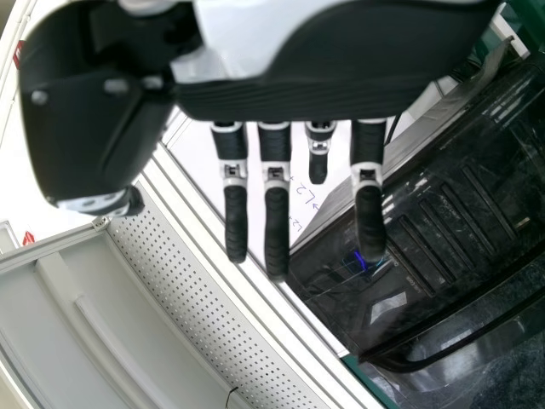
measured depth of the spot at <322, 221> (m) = 0.128
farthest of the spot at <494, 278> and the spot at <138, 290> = spot at <138, 290>
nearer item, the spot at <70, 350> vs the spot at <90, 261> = spot at <70, 350>
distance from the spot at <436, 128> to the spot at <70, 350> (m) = 0.366
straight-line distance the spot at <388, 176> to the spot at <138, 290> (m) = 0.333
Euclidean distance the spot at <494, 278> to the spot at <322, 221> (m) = 0.070
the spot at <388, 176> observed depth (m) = 0.106
